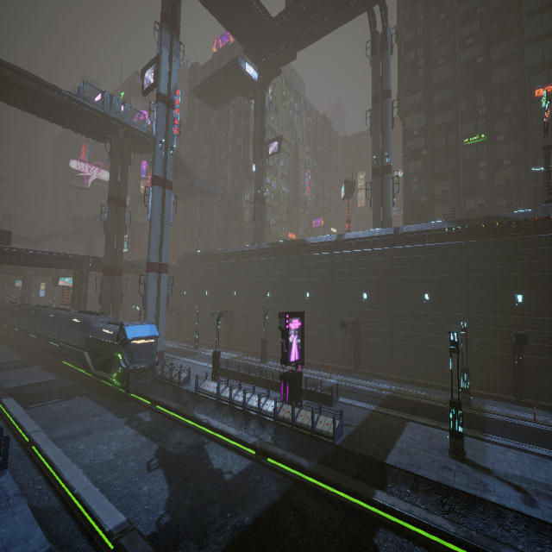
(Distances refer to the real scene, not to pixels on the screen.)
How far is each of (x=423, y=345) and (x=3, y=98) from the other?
50.1 metres

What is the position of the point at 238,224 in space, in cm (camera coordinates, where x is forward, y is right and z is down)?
(5550, -754, -1032)

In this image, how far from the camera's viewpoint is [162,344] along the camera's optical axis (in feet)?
93.8

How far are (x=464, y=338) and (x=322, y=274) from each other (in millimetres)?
14078

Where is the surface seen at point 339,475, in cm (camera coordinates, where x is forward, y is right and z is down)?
(1150, 264, 832)

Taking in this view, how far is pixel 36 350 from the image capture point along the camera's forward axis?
36719mm

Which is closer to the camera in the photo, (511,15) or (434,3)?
(511,15)

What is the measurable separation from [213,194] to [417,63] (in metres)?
35.8

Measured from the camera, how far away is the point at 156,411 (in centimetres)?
1894

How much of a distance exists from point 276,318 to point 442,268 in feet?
60.8

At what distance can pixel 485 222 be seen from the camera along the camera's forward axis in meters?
22.7

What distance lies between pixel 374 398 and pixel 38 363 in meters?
35.6

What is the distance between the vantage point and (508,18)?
3153cm

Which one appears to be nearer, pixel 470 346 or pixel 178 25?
pixel 470 346

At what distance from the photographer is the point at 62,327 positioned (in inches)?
1128

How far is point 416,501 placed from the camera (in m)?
10.6

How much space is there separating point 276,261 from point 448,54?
34.0 m

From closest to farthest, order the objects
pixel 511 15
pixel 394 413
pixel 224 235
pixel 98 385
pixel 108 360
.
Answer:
1. pixel 394 413
2. pixel 108 360
3. pixel 98 385
4. pixel 511 15
5. pixel 224 235

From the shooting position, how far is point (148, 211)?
28078 millimetres

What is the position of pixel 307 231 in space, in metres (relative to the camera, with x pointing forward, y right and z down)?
(75.25, 8.58, -12.11)

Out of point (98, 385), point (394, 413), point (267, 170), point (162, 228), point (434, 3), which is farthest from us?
point (267, 170)

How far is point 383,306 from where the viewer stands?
26641mm
